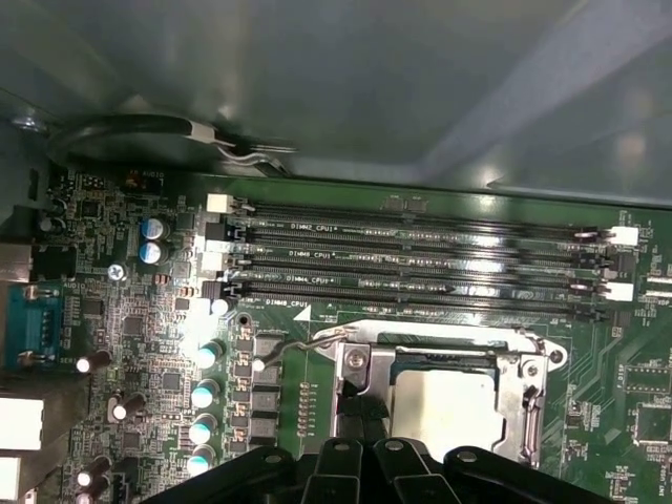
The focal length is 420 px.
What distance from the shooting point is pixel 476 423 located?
0.162m

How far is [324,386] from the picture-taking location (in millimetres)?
166

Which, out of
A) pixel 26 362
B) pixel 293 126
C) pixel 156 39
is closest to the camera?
pixel 156 39

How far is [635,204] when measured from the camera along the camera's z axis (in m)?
0.166

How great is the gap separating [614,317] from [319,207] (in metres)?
0.120

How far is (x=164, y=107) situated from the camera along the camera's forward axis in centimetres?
10.5

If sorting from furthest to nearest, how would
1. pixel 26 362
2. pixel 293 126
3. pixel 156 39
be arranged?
pixel 26 362 → pixel 293 126 → pixel 156 39

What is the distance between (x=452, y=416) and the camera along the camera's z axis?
6.33 inches

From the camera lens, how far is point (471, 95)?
0.085 meters

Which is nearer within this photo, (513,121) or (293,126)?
(513,121)

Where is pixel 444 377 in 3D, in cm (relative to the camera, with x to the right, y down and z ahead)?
(4.2, 4.6, 16.0)

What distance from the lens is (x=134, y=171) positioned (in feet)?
0.523

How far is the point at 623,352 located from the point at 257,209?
0.162m

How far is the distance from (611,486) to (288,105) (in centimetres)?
19.8

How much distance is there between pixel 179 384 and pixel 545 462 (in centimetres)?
15.4

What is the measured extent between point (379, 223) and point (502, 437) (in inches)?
3.85

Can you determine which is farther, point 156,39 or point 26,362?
point 26,362

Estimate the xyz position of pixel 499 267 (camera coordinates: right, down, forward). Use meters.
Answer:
(0.066, 0.004, 0.167)

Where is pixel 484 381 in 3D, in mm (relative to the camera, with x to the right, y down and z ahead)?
(58, 49, 161)

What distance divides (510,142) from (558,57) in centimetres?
3.9

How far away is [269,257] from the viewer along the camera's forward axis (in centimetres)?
16.3

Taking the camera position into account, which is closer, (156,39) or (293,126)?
(156,39)

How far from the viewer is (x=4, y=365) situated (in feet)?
0.489
